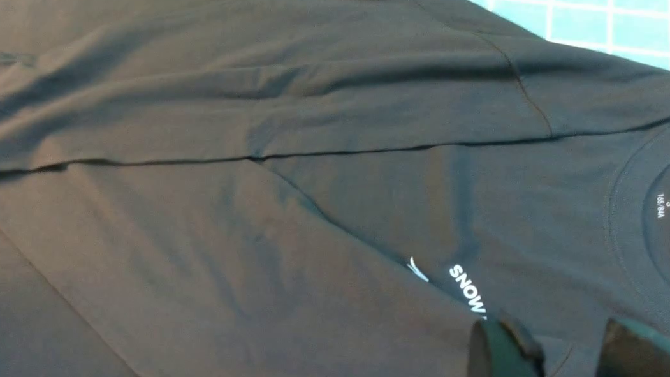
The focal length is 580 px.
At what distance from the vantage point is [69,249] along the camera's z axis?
15.68 inches

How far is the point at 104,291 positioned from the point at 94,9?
0.24m

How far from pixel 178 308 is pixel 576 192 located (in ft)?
0.91

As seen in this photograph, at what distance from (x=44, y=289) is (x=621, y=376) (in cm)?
37.6

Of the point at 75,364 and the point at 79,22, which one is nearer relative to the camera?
the point at 75,364

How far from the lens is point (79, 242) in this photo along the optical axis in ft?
1.31

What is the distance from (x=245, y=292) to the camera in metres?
0.38

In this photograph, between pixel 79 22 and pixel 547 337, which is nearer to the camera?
pixel 547 337

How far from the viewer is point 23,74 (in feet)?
1.49

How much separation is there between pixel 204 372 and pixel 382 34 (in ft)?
0.92

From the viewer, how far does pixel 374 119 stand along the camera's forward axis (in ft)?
1.39

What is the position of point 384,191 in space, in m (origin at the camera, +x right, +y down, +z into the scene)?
(0.035, 0.002, 0.402)

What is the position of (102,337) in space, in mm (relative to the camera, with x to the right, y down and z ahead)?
(-152, 98, 373)

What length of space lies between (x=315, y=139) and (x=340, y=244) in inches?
3.27

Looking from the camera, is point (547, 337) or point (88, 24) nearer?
point (547, 337)

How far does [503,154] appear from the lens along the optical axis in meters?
0.41

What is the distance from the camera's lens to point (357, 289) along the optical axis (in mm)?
375

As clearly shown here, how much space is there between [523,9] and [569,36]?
4.1 cm

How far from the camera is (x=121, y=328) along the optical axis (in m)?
0.37

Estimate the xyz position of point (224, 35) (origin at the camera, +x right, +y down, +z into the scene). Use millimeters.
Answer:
(-88, -121, 461)

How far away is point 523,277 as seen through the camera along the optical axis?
0.37m
